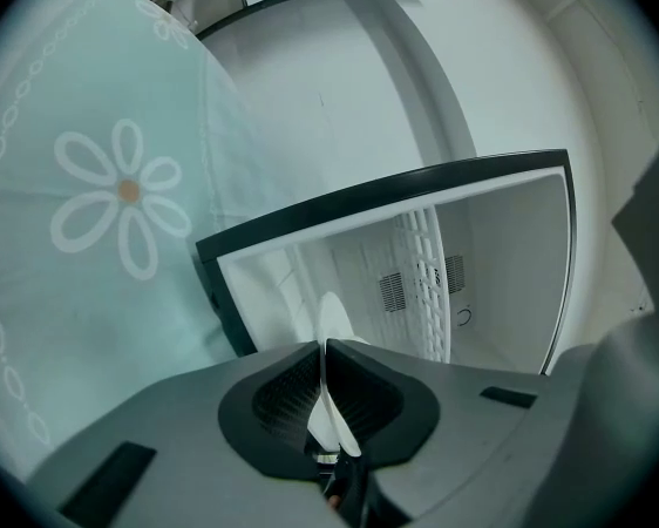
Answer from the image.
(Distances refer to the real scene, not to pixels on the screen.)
distance from the spot at pixel [192, 345] to the spot at pixel [432, 126]? 97.1 cm
distance from the spot at pixel [367, 354] to the spot at pixel [185, 258]? 19.2 cm
distance from the spot at pixel [203, 148] to the spot at pixel [346, 87]? 70.8 cm
Which lies at the greater depth: the spot at pixel [432, 126] or the spot at pixel [269, 299]? The spot at pixel [432, 126]
I want to know how far the spot at pixel [192, 345] is from the camera. 13.9 cm
Give me the difference in range between the spot at pixel [346, 87] and the spot at pixel [203, 148], the first being farther. 33.9 cm
the depth at the spot at pixel [367, 354]? 8.7 cm
